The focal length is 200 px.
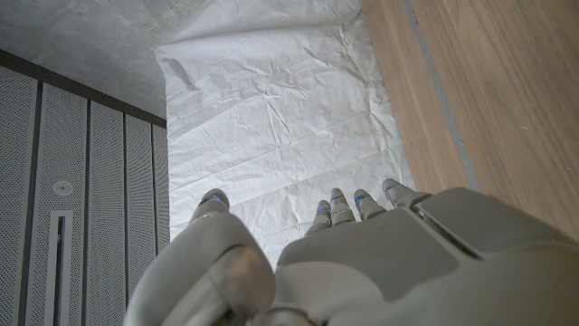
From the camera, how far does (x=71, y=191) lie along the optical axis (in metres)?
1.057

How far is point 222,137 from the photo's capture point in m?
0.730

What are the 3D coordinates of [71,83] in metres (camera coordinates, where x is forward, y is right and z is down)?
(1.172, -1.277, -0.480)

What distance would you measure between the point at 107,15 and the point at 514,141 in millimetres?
1389

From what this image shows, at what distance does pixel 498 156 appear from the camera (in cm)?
20.3

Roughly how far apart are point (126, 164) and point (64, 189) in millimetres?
321

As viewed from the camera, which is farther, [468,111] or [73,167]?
[73,167]

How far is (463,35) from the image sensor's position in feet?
0.704

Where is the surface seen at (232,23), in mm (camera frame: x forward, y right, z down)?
(813, -233, -559)

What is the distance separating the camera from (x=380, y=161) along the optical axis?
54.7cm

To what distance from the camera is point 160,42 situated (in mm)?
1048

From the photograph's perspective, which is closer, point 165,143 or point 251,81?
point 251,81

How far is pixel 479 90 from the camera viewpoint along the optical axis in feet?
0.687

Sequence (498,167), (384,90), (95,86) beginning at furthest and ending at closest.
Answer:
(95,86) → (384,90) → (498,167)

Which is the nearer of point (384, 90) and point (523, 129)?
point (523, 129)

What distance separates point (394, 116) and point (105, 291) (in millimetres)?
1567

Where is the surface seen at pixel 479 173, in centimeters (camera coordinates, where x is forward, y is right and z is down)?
(24.1, 22.8, 0.0)

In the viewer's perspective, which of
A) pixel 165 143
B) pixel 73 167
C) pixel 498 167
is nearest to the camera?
pixel 498 167

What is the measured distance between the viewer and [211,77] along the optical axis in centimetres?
80.7

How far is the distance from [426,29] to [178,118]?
2.813 ft

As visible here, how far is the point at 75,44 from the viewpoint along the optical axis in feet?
3.243

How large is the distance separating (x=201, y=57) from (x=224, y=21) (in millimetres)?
167

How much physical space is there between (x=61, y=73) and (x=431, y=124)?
1753mm
